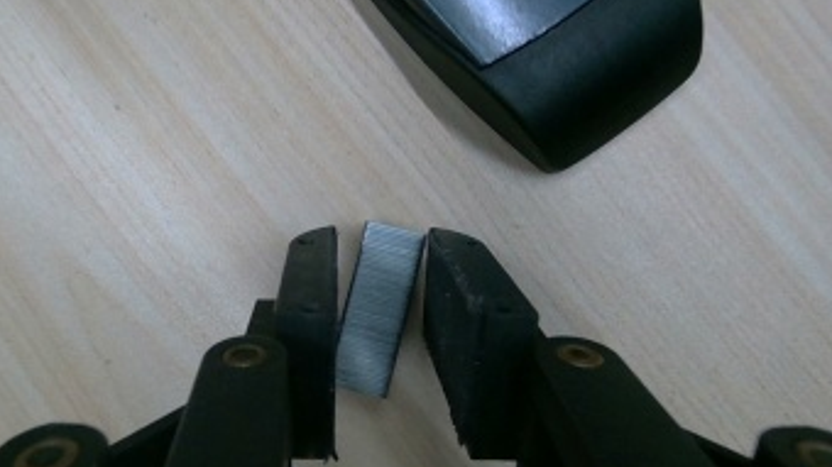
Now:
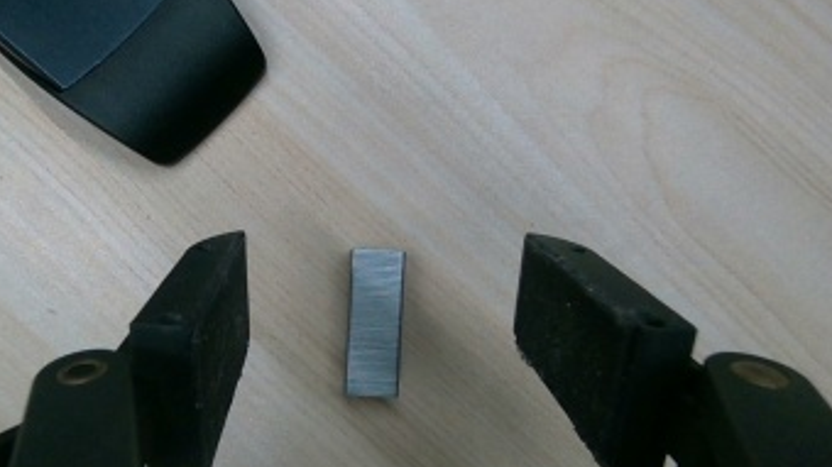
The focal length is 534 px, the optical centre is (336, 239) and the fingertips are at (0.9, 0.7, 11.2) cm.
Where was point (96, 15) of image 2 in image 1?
out of view
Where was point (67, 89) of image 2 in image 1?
[490, 65]
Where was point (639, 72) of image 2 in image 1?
out of view
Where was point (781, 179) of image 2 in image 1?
out of view
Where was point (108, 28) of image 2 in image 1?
out of view
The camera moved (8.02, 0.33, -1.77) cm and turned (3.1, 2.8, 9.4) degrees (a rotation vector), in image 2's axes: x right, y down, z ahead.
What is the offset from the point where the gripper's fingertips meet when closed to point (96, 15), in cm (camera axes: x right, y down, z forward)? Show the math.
Same point in image 1: out of view, so can't triangulate
Depth by eye ≈ 12.1 cm
Right of the camera = (x − centre x) × depth ÷ focal length = (96 − 336) × 12.1 ÷ 534 = -5.4 cm
Down from the camera = (y − centre y) × depth ÷ focal length = (15 − 239) × 12.1 ÷ 534 = -5.1 cm
Offset = (right, down, depth) − fingertips = (-5.4, -5.1, 12.1) − (0.9, 0.7, 11.2) = (-6.3, -5.8, 0.9) cm
Between the fingers? no
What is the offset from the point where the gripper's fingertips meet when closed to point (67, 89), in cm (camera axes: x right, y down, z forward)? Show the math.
Same point in image 1: (490, 65)
Lens distortion: small
Corrected for the turn = (490, 65) rotated by (-3.1, -2.8, -9.4) degrees = (433, 78)
Parallax in x = 433 − 67 = 366 px
Pixels from centre = 433 − 336 = 97 px
Depth = (focal length × move right − pixels from centre × move ahead) ÷ parallax = (534 × 8.02 − 97 × (-1.77)) ÷ 366 = (4282.68 − (-171.69)) ÷ 366 = 4454.37 ÷ 366 = 12.2 cm
Right of the camera = (x − centre x) × depth ÷ focal length = (67 − 336) × 12.2 ÷ 534 = -6.1 cm
Down from the camera = (y − centre y) × depth ÷ focal length = (89 − 239) × 12.2 ÷ 534 = -3.4 cm
Offset = (right, down, depth) − fingertips = (-6.1, -3.4, 12.2) − (0.9, 0.7, 11.2) = (-7.0, -4.1, 1.0) cm
Between the fingers? no
